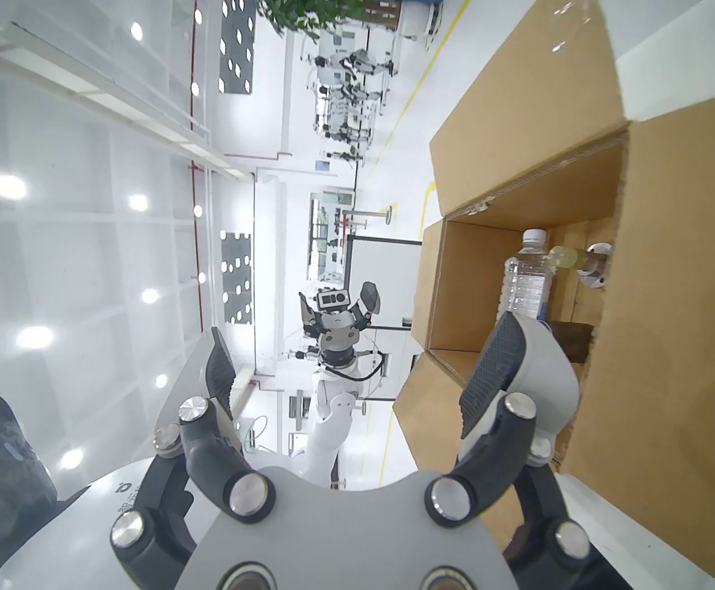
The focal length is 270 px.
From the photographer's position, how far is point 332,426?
54.4cm

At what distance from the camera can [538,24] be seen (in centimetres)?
18.6

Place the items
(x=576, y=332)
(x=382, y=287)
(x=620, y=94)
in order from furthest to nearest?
(x=382, y=287) → (x=576, y=332) → (x=620, y=94)

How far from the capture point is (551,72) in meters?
0.190

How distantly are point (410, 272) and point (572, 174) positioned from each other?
0.851m

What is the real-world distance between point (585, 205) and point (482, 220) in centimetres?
14.0

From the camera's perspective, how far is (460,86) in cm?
210.8

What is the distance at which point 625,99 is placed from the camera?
147mm

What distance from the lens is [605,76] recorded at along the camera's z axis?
0.493ft

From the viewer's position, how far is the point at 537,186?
265 mm

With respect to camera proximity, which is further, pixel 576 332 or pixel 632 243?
pixel 576 332

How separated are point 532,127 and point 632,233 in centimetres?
12.4

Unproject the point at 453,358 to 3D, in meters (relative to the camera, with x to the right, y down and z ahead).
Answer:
(0.163, 0.098, 0.432)

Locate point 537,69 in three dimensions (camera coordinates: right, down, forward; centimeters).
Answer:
(15.2, -18.6, 20.1)

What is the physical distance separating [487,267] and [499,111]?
255 millimetres

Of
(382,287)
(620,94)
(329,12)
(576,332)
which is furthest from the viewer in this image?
(329,12)

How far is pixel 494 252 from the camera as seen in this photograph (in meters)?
0.457

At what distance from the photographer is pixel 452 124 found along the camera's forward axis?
0.352m

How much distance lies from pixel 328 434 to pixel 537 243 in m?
0.505

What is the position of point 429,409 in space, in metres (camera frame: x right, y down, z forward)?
(0.118, 0.167, 0.409)

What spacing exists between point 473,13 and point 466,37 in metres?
0.164

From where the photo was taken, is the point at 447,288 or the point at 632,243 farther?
the point at 447,288
